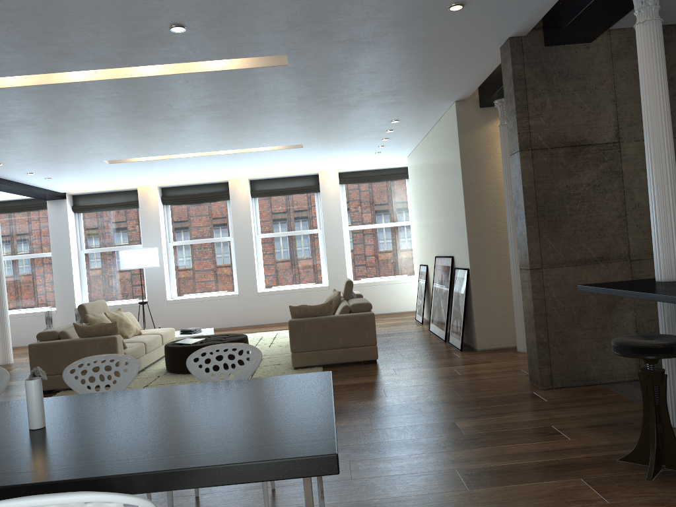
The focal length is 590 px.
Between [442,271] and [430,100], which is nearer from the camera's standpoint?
[430,100]

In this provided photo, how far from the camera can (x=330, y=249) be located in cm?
1195

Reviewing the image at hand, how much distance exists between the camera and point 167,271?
475 inches

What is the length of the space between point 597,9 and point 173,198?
9474mm

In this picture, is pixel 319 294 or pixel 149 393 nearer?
pixel 149 393

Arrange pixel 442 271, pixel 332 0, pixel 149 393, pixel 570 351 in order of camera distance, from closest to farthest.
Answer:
pixel 149 393 → pixel 332 0 → pixel 570 351 → pixel 442 271

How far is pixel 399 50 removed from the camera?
5039 millimetres

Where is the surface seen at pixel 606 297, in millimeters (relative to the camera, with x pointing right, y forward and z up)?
(2275, 4964, -372)

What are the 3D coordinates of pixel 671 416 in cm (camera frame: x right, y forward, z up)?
(214, 377, -105)

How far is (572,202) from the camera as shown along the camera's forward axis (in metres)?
4.96

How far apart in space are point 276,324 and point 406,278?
2.82m

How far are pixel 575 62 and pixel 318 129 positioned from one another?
3.69 metres

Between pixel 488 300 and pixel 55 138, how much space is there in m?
5.58

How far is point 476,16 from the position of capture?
4442 millimetres

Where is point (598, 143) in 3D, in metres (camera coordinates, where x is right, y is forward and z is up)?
(2.21, 4.97, 0.93)

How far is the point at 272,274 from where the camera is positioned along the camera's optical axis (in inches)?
482

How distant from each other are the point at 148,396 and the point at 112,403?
0.50 ft

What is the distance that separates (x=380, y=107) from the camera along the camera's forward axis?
697 centimetres

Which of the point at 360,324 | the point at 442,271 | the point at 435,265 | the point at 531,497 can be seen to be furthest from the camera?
the point at 435,265

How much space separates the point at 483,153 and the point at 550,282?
8.23ft

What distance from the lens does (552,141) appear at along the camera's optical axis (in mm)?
4957

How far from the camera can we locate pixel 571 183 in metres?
4.96

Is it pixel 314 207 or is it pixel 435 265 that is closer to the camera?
pixel 435 265
